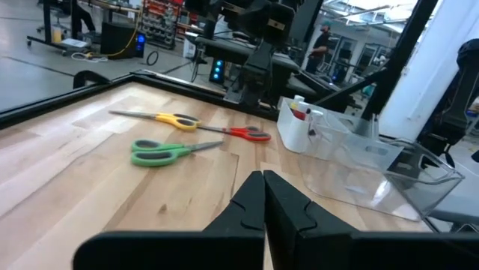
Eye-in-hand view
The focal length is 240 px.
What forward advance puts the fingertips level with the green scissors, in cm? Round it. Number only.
26

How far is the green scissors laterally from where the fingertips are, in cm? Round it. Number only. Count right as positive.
-15

